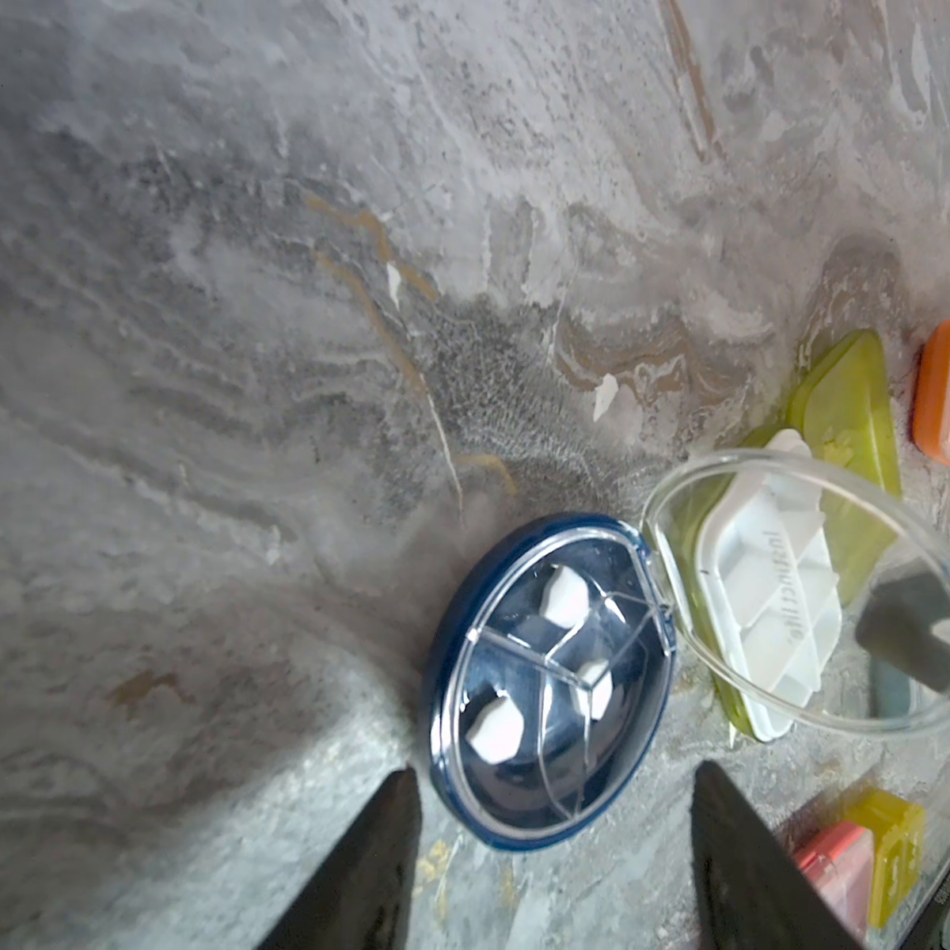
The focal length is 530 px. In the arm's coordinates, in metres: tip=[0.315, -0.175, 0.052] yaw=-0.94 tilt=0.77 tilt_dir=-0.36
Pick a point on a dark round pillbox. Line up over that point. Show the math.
Dark round pillbox: pixel (541, 682)
Spot straight below the gripper: (472, 722)
Gap right in the picture ≈ 0.019 m
Gap up in the picture ≈ 0.004 m
Picture right, in the arm's axes = (cos(yaw), sin(yaw)) = (cos(-0.94), sin(-0.94)) = (0.590, -0.808)
Picture up, in the arm's axes = (-sin(yaw), cos(yaw)) = (0.808, 0.590)
Move = gap right * picture right + gap up * picture up = 0.019 * (0.590, -0.808) + 0.004 * (0.808, 0.590) = (0.014, -0.013) m
New position = tip + move = (0.315, -0.175) + (0.014, -0.013) = (0.329, -0.188) m
Distance to move = sqrt(0.014^2 + (-0.013)^2) = 0.019 m
Lined up before moving (within 0.02 m)? 0.019 < 0.02, so yes
